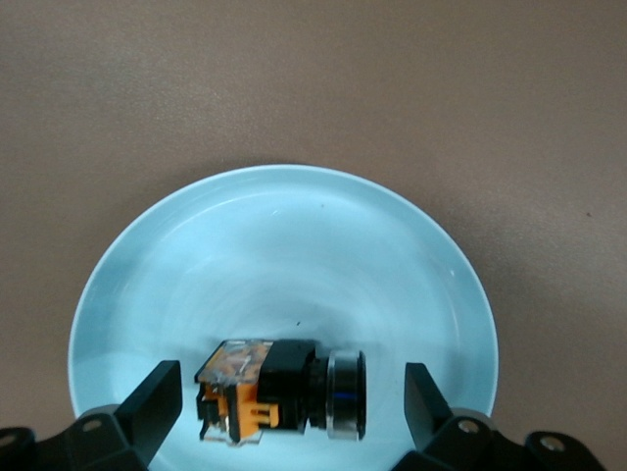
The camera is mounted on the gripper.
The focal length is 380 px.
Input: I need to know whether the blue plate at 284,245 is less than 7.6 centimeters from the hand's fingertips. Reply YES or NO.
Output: YES
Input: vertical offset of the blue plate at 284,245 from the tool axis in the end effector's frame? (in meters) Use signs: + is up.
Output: 0.059
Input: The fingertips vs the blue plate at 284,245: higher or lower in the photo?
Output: lower
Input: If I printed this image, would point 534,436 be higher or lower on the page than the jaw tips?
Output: lower
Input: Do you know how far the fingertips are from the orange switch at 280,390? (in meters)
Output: 0.017
